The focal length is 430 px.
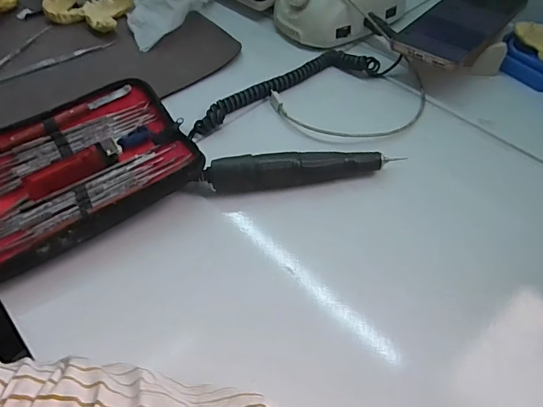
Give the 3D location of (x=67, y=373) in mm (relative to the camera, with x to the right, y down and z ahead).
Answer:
(-105, 88, 225)

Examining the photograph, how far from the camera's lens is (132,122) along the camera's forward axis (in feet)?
1.355

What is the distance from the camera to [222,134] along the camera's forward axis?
41.7 cm

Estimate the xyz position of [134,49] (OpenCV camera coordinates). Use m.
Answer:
(-0.159, -0.180, 0.504)

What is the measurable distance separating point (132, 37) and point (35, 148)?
193 mm

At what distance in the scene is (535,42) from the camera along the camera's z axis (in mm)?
426

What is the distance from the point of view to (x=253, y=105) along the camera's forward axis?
43.4 centimetres

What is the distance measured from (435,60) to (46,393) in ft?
1.309

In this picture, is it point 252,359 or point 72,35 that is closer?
point 252,359

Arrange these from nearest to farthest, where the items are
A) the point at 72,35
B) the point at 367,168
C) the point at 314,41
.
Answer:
the point at 367,168
the point at 314,41
the point at 72,35

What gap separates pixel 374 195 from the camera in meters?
0.435

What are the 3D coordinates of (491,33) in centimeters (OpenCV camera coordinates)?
(22.3, -17.3, 42.8)

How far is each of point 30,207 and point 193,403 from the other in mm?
227

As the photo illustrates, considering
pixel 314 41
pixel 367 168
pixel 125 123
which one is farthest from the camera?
pixel 314 41

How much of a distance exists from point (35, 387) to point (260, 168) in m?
0.208

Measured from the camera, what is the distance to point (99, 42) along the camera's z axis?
0.518m

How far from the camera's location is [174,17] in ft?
1.649

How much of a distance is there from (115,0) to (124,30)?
50 millimetres

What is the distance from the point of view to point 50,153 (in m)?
0.395

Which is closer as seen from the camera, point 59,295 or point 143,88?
point 59,295

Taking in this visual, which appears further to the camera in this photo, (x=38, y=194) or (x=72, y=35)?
(x=72, y=35)

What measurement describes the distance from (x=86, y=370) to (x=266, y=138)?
0.258m

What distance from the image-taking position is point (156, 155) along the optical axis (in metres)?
0.388
